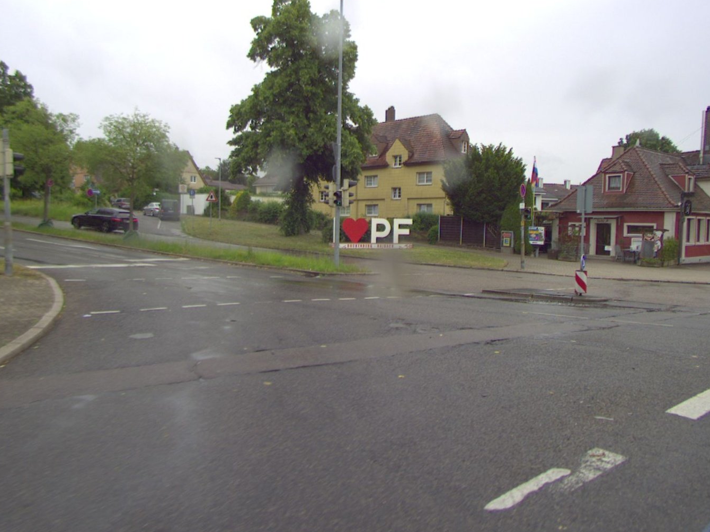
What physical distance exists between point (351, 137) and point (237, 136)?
28.4 ft

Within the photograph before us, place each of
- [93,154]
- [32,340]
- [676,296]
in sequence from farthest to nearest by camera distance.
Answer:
[93,154] → [676,296] → [32,340]

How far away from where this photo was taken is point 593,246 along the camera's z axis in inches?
1412

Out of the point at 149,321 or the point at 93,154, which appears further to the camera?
the point at 93,154

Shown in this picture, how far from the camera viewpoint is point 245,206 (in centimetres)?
5421

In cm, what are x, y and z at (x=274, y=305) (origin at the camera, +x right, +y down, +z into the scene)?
(-159, 75, 1026)

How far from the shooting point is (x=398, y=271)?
2039cm

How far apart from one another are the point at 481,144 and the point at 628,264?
11.2m

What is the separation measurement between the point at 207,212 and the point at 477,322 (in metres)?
52.6

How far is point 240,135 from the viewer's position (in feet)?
117

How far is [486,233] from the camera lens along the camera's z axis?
3550cm

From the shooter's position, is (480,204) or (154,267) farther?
(480,204)

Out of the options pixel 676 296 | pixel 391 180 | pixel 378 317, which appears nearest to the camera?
pixel 378 317

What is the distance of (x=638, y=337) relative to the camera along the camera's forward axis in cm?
909

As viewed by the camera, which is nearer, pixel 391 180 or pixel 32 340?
pixel 32 340

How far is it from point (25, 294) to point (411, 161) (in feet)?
127

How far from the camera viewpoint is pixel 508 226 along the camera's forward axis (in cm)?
3390

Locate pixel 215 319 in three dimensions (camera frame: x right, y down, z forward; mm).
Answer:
(-2331, 870, 8674)

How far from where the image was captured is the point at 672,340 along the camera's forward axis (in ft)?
29.0

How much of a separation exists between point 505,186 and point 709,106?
20.8 m

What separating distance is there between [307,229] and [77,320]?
28757 mm

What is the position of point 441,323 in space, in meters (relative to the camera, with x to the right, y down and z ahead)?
(1.50, 0.97, 9.44)

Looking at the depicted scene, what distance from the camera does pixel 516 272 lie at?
23.1m
